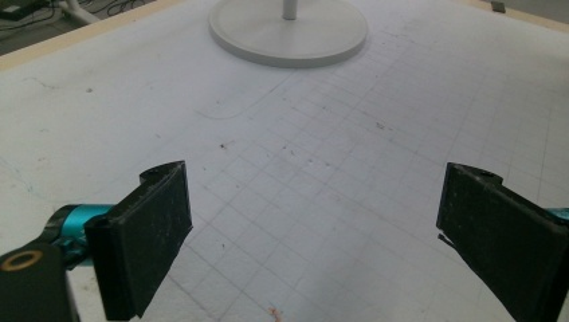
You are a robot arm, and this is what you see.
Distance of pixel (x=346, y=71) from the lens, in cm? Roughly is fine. It's about 33 cm away.
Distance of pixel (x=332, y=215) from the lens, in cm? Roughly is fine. It's about 21 cm away.
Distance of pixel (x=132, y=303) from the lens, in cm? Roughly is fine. It's about 7 cm away.
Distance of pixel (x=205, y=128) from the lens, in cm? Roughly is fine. It's about 26 cm away.
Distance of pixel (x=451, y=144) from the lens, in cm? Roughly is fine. It's about 27 cm away.
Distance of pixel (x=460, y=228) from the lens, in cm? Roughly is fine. It's about 8 cm away.
